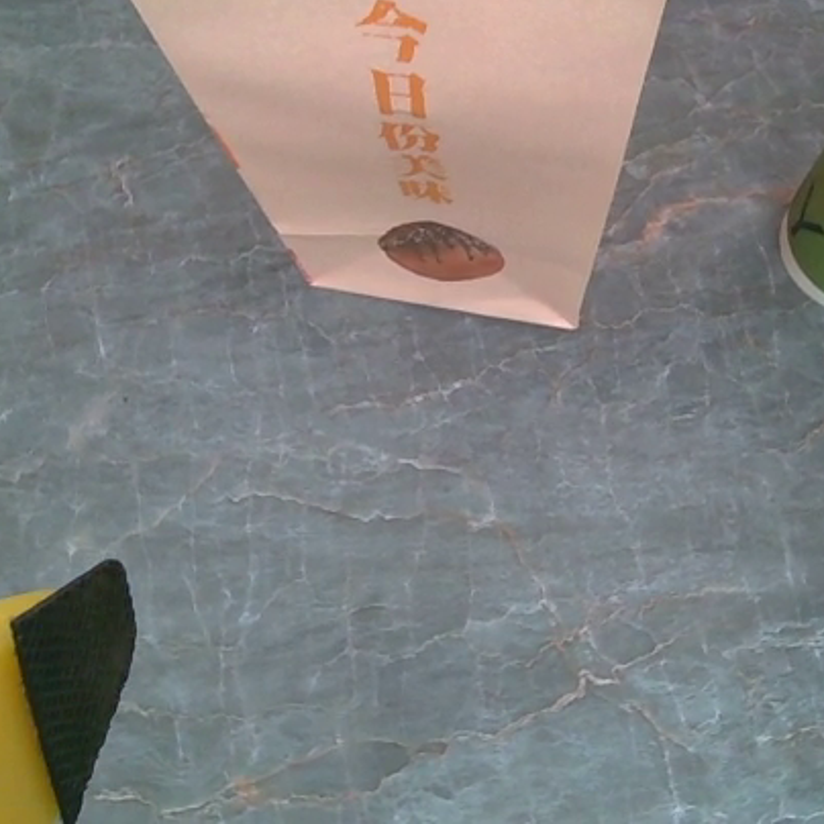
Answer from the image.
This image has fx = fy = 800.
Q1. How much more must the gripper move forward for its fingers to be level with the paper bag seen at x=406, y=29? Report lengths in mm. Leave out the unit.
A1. 109

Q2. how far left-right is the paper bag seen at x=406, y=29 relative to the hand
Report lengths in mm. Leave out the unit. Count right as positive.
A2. -20

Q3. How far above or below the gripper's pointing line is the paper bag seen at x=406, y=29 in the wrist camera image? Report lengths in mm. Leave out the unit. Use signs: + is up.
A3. 57

